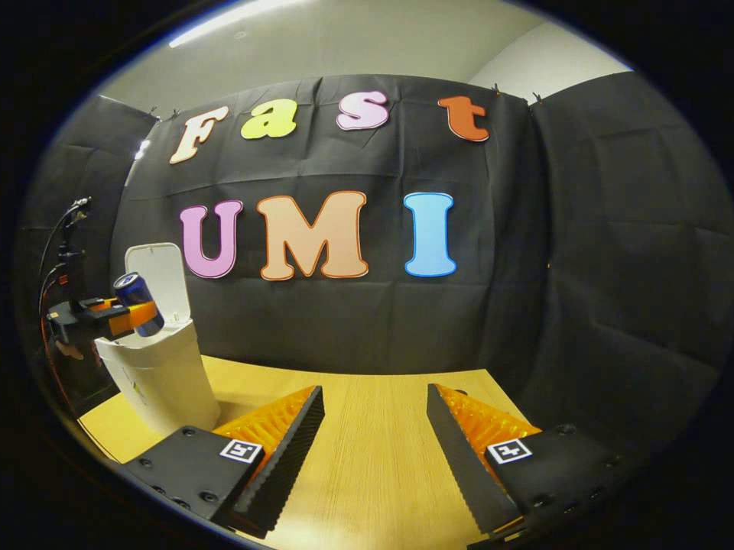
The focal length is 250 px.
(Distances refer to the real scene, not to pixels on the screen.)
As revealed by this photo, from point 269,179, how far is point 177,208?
419 millimetres

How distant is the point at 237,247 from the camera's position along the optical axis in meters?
0.786

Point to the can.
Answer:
(132,289)

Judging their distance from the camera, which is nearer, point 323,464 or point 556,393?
point 323,464

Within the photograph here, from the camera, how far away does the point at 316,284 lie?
0.780m

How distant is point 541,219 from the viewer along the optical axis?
0.753 m

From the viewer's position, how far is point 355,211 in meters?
0.762

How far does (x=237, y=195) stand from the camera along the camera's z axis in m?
0.775

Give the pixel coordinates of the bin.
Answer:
(163,377)

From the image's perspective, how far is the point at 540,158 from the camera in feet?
2.450

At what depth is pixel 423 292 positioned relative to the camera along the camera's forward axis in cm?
76.8

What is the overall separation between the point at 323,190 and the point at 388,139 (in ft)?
1.001

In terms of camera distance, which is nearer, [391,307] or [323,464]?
[323,464]

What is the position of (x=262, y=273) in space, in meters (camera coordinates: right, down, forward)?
(-0.346, -0.014, 0.787)

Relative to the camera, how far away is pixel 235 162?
2.518ft

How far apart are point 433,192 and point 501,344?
0.640 metres

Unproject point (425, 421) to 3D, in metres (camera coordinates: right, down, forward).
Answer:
(0.142, 0.398, 0.500)

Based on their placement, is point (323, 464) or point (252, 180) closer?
point (323, 464)

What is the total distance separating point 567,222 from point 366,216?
74.5cm

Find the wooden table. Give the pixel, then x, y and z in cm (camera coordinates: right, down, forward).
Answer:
(365, 473), at (-0.7, 41.7, 32.7)
